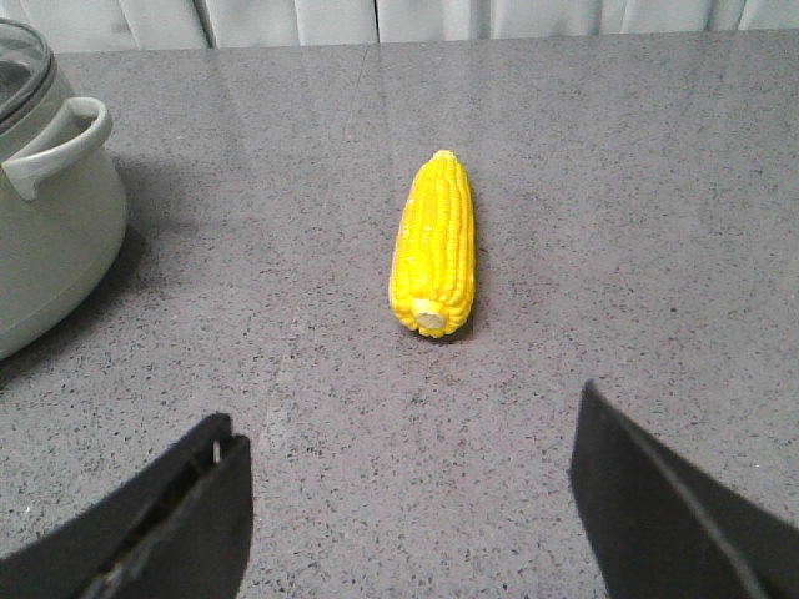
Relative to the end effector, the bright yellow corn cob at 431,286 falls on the right.
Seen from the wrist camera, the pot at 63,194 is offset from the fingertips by 20 cm left.
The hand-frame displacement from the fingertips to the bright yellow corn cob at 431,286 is 2 cm right, 5 cm down and 23 cm forward.
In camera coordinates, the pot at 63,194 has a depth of 36 cm.
